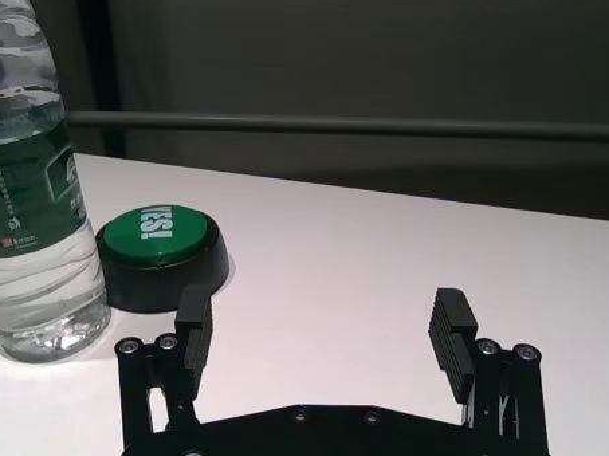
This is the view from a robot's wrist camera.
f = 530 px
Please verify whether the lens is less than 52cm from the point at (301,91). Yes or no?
no

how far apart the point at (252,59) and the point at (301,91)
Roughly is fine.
roughly 10cm

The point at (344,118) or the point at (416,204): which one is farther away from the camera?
The point at (344,118) is more distant.

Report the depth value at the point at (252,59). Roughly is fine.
The camera is 88cm from the point at (252,59).

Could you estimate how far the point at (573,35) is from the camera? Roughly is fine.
Close to 81cm.

